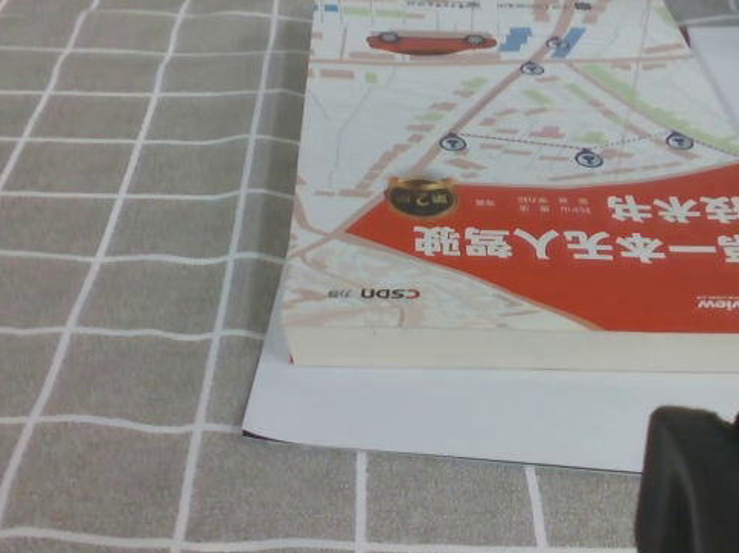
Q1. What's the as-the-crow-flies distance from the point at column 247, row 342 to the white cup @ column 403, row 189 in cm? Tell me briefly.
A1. I can't answer that: there isn't a white cup in the photo.

